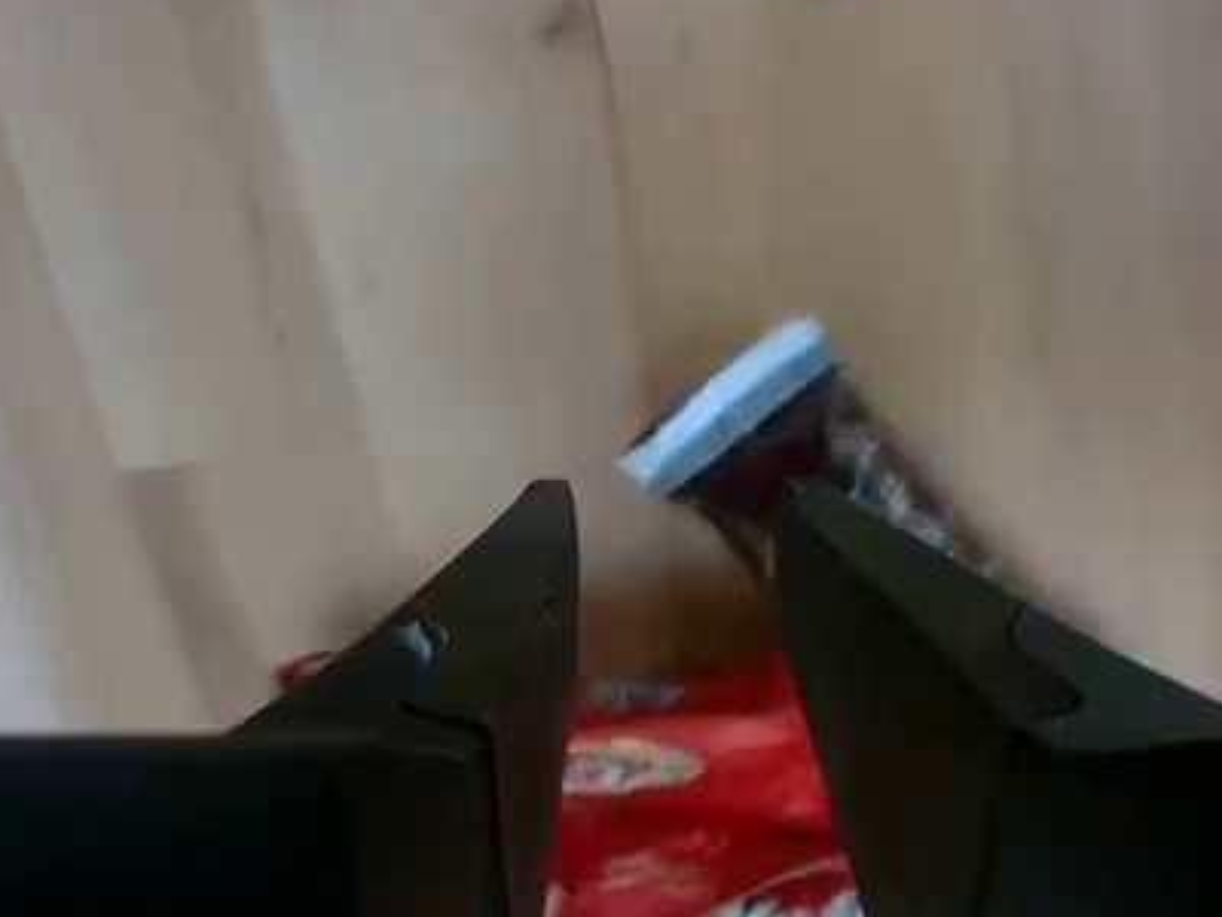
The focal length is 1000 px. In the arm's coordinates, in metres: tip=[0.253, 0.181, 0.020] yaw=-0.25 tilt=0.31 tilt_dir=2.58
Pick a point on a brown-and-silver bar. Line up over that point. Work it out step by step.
Brown-and-silver bar: at (780, 432)
Going straight down, the gripper lands at: (728, 479)
Gap right in the image: about 0.006 m
Gap up in the image: about 0.007 m
Image right, in the arm's axes = (cos(yaw), sin(yaw)) = (cos(-0.25), sin(-0.25)) = (0.969, -0.247)
Image up, in the arm's axes = (-sin(yaw), cos(yaw)) = (0.247, 0.969)
Move = gap right * image right + gap up * image up = 0.006 * (0.969, -0.247) + 0.007 * (0.247, 0.969) = (0.008, 0.005) m
Target = tip + move = (0.253, 0.181) + (0.008, 0.005) = (0.261, 0.186) m
Distance to move = sqrt(0.008^2 + 0.005^2) = 0.009 m
Lined up already (within 0.02 m)? 0.009 < 0.02, so yes
